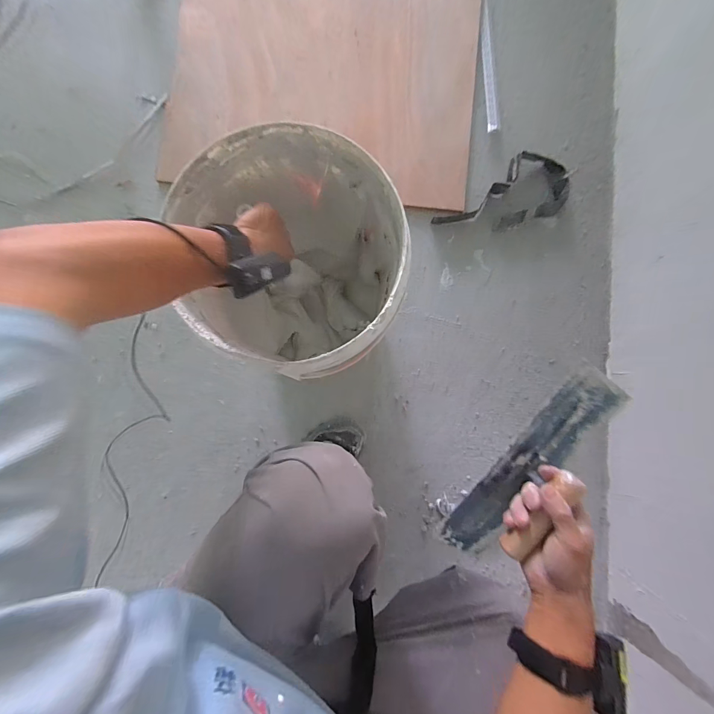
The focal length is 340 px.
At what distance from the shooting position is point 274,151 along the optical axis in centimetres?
45.1

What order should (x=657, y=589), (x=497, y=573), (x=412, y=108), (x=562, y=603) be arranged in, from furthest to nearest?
(x=412, y=108), (x=497, y=573), (x=657, y=589), (x=562, y=603)

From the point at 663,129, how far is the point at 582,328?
41.5 cm

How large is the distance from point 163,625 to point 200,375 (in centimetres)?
62.4

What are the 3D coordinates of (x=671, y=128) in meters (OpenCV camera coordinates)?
(0.614, -0.447, 0.666)

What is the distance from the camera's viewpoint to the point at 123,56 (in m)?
0.844

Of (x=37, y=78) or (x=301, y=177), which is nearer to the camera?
(x=301, y=177)

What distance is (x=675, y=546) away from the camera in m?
0.569

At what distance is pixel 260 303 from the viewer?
590mm

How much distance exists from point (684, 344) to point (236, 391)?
2.812 ft

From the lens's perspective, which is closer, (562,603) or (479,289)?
(562,603)

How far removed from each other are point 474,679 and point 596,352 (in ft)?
2.187

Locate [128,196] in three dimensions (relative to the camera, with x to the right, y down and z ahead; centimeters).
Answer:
(-52.4, -36.8, 78.3)

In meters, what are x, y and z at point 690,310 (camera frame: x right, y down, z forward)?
(0.577, -0.081, 0.590)

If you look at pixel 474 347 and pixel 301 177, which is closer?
pixel 301 177

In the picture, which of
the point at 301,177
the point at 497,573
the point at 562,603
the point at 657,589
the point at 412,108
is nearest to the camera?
the point at 562,603

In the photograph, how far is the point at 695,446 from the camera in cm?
54.5

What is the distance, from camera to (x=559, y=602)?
0.354 m

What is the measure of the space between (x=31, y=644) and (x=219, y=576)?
8.01 inches

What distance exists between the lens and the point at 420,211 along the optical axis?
2.590 ft

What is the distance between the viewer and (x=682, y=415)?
577 mm

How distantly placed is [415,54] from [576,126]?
419 millimetres

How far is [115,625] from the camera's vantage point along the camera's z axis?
153mm
